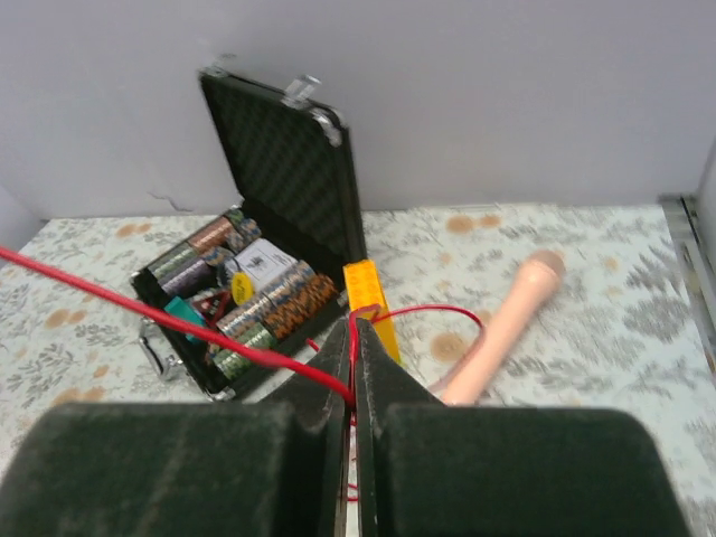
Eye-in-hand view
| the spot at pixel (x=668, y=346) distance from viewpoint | 43 centimeters |
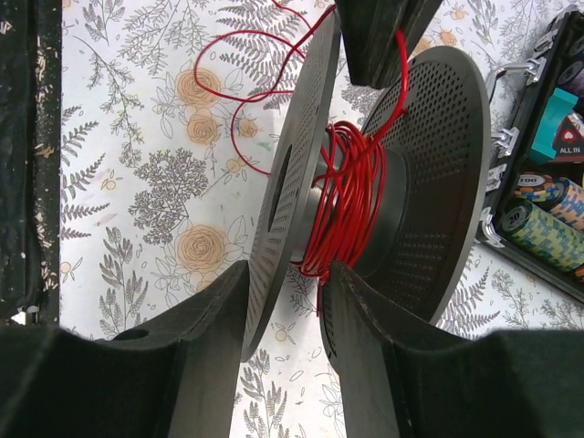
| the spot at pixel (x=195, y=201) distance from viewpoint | 31 centimeters |
